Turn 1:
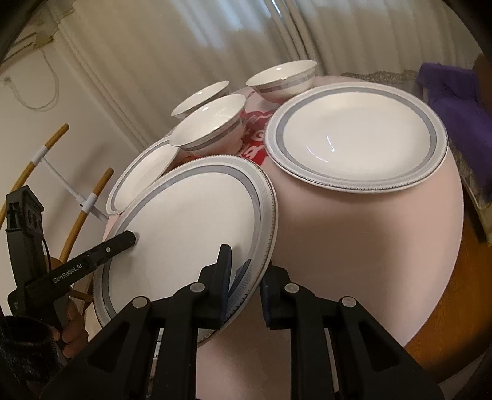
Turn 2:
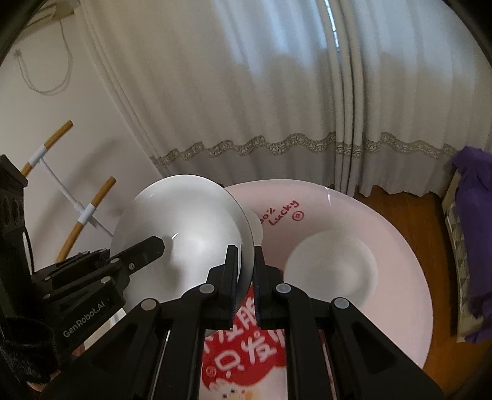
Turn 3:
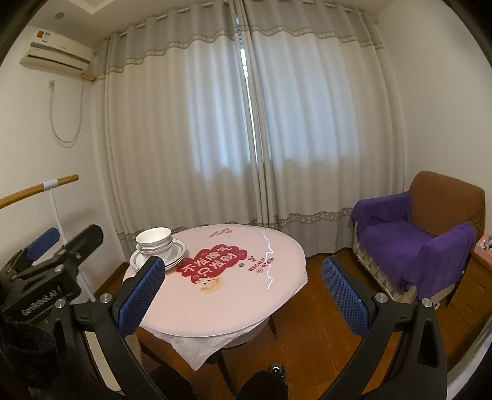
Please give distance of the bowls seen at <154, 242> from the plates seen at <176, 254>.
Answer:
Roughly 91 millimeters.
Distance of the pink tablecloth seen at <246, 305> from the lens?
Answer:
Around 370 millimeters.
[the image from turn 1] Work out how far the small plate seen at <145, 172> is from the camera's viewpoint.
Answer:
Its depth is about 350 millimeters.
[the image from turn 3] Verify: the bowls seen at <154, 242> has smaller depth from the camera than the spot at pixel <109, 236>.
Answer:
Yes
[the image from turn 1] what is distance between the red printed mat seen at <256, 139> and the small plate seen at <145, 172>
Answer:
It's about 241 millimeters.
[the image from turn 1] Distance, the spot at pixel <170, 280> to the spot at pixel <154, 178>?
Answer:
Roughly 218 millimeters.
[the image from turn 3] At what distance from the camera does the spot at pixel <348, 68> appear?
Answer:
Depth: 1083 millimeters.
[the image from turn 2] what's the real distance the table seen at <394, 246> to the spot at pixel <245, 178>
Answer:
1063 millimeters
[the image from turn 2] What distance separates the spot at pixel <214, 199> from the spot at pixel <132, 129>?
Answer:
Roughly 1359 millimeters.
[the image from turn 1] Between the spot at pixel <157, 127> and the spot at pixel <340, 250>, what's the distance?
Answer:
Estimated: 1406 millimeters.
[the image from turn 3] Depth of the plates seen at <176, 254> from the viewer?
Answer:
It's 586 millimeters away.
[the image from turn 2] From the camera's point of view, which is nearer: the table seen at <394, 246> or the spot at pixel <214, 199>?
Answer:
The spot at pixel <214, 199> is nearer.
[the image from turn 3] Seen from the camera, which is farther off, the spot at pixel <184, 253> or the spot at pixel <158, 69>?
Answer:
The spot at pixel <158, 69> is the more distant one.
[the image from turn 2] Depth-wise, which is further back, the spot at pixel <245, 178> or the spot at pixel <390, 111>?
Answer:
The spot at pixel <245, 178>, by depth.
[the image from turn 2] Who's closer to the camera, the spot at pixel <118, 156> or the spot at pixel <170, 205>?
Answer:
It looks like the spot at pixel <170, 205> is nearer.
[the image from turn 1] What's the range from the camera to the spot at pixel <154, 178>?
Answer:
The depth is 302 millimeters.
